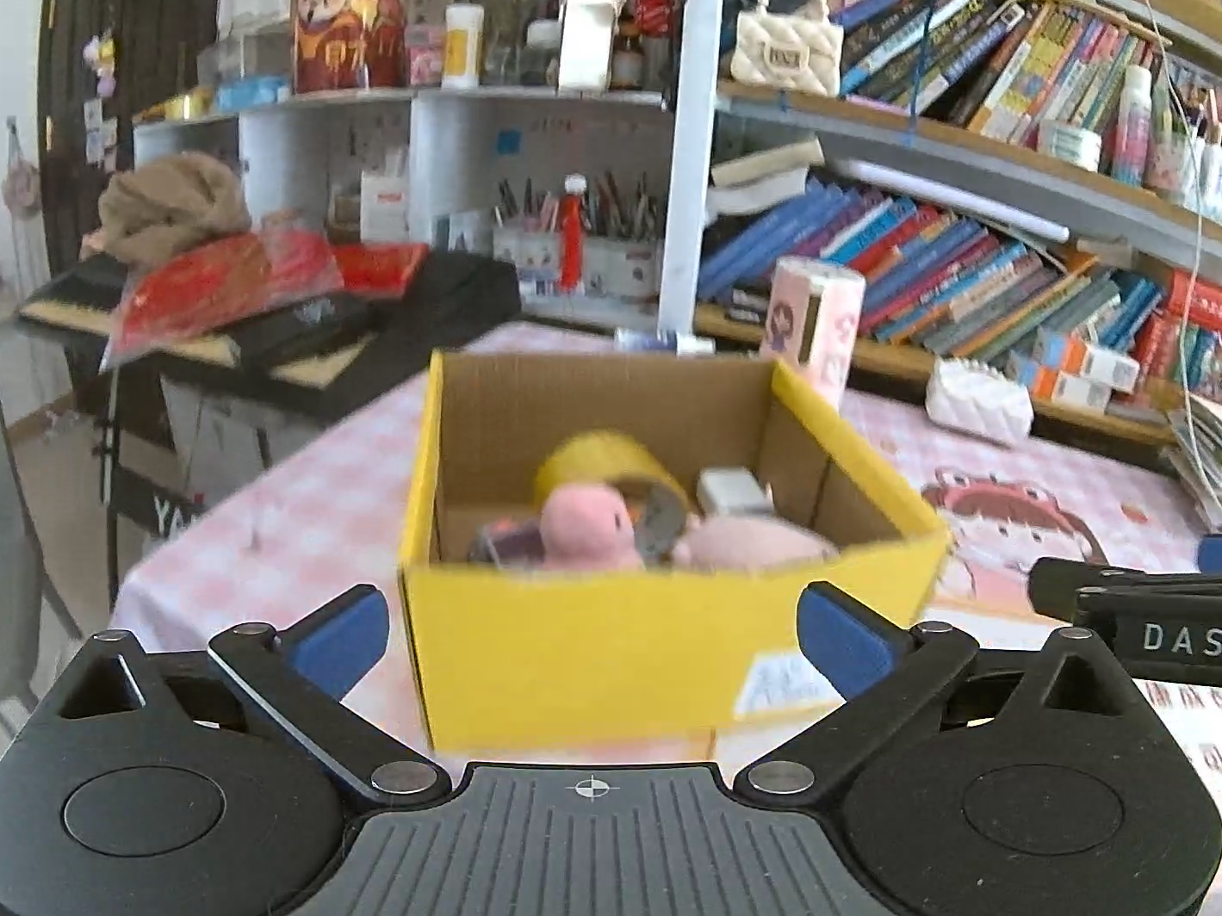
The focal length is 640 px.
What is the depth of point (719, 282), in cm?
78.5
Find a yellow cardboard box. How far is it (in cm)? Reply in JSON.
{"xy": [523, 661], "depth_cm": 23.8}
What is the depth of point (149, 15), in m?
1.123
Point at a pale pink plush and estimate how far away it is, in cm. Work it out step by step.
Pixel: (585, 522)
Opposite edges: (540, 530), (632, 524)
Apparent span = sqrt((632 - 540)**2 + (530 - 524)**2) = 92 px
True span ~ 4.5 cm
Distance from the camera = focal length * true span / apparent span = 640 * 4.5 / 92 = 31.3 cm
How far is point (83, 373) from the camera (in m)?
1.823
